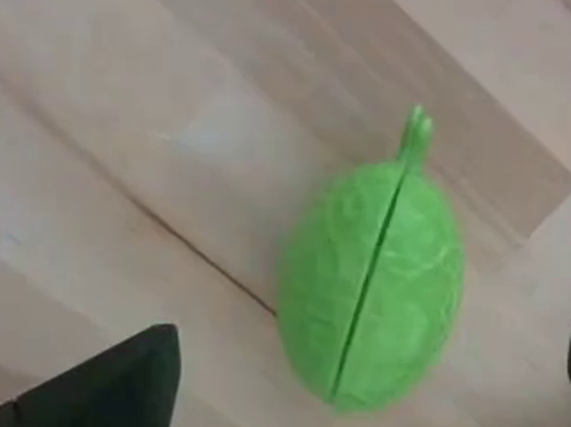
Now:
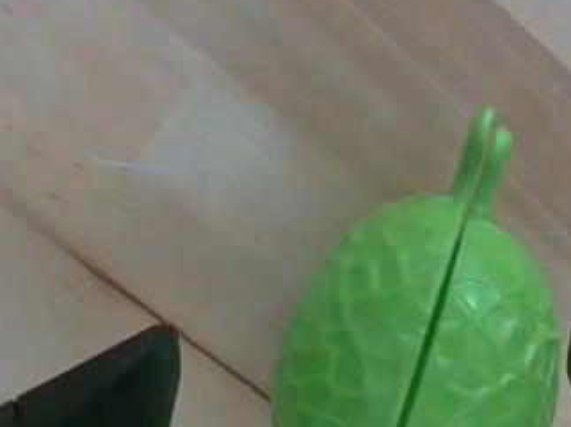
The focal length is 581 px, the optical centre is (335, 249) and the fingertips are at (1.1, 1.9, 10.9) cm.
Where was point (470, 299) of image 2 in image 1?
[406, 218]
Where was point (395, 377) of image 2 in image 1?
[359, 263]
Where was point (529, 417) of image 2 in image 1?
[442, 294]
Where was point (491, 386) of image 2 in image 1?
[418, 270]
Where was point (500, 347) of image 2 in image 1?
[425, 246]
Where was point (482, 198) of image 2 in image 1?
[415, 162]
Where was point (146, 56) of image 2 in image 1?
[192, 63]
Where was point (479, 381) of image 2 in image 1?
[411, 265]
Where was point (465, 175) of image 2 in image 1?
[404, 147]
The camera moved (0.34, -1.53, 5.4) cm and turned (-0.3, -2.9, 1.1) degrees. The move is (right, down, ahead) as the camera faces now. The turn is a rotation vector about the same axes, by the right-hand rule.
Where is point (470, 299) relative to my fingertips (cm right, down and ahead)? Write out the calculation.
In image 1: (406, 218)
Lens distortion: small
Corrected for the turn = (406, 218) rotated by (0.3, 2.9, -1.1) degrees = (435, 213)
Shift in y = 213 - 299 = -86 px
Pixels from centre = 213 - 249 = -36 px
Depth = (focal length × move down - pixels from centre × move ahead) / shift = (581 × (-1.53) - (-36) × 5.4) / (-86) = (-888.93 - (-194.4)) / (-86) = -694.53 / (-86) = 8.1 cm
Right of the camera = (x - centre x) × depth / focal length = (470 - 335) × 8.1 / 581 = 1.9 cm
Down from the camera = (y - centre y) × depth / focal length = (299 - 249) × 8.1 / 581 = 0.7 cm
From the fingertips = (right, down, depth) - fingertips = (1.9, 0.7, 8.1) - (1.1, 1.9, 10.9) = (0.8, -1.2, -2.8) cm
If I closed now, would that point be between the fingertips? no
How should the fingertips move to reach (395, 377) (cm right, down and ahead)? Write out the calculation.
In image 1: (359, 263)
Lens distortion: small
Corrected for the turn = (359, 263) rotated by (0.3, 2.9, -1.1) degrees = (389, 259)
Shift in y = 259 - 377 = -118 px
Pixels from centre = 259 - 249 = 10 px
Depth = (focal length × move down - pixels from centre × move ahead) / shift = (581 × (-1.53) - 10 × 5.4) / (-118) = (-888.93 - 54) / (-118) = -942.93 / (-118) = 8.0 cm
Right of the camera = (x - centre x) × depth / focal length = (395 - 335) × 8.0 / 581 = 0.8 cm
Down from the camera = (y - centre y) × depth / focal length = (377 - 249) × 8.0 / 581 = 1.8 cm
From the fingertips = (right, down, depth) - fingertips = (0.8, 1.8, 8.0) - (1.1, 1.9, 10.9) = (-0.3, -0.1, -2.9) cm
If I closed now, would that point be between the fingertips? maybe
